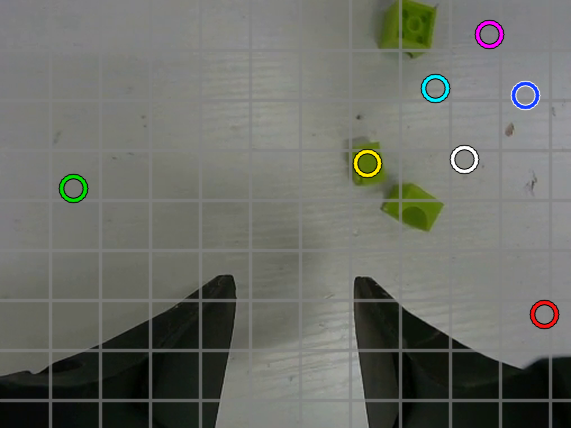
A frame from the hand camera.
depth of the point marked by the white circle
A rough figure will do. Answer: 0.19 metres
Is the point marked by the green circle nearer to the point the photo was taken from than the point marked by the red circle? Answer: yes
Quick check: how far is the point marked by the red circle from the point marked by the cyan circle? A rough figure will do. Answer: 0.12 metres
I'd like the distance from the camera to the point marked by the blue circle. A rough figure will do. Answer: 0.19 metres
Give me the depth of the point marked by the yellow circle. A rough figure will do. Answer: 0.17 metres
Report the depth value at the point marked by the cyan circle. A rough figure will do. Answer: 0.18 metres
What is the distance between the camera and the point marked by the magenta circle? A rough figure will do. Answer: 0.18 metres
